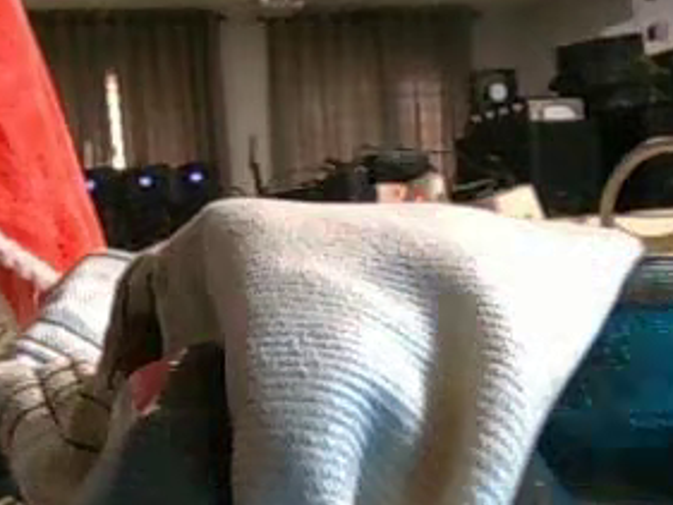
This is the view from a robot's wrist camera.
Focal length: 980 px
- Let me know the depth of the spot at pixel 307,360. Answer in mm.
- Approximately 72 mm
- The spot at pixel 513,355 — depth? Answer in mm.
- Approximately 72 mm
- Is it the spot at pixel 410,472 or the spot at pixel 22,295 that's closer to the camera?
- The spot at pixel 410,472
- How far into the scene is the spot at pixel 671,482, counting from the camera? Answer in mm.
- Approximately 98 mm
- How far does the camera sit from the spot at pixel 226,269? Answer in mm.
- Approximately 89 mm
- How far off is the spot at pixel 379,218 from whoever took this picture? Answer in mm.
- Approximately 89 mm
